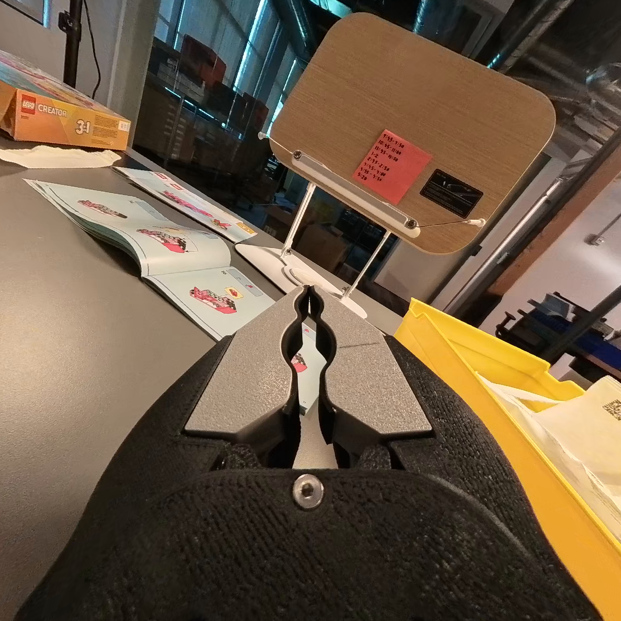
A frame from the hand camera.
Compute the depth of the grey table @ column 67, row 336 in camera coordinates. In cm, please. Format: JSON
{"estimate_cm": 16.4}
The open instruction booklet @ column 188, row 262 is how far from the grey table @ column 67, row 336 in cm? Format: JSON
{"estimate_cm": 14.5}
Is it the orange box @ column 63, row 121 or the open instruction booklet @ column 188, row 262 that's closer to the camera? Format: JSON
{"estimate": "open instruction booklet"}
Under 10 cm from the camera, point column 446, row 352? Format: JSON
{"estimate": false}
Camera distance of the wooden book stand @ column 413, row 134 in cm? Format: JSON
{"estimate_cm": 35.9}
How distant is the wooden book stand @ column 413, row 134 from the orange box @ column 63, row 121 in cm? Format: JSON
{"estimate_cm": 51.1}
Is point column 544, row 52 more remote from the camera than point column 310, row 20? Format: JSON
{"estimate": false}
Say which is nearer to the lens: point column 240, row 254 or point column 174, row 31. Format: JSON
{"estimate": "point column 240, row 254"}
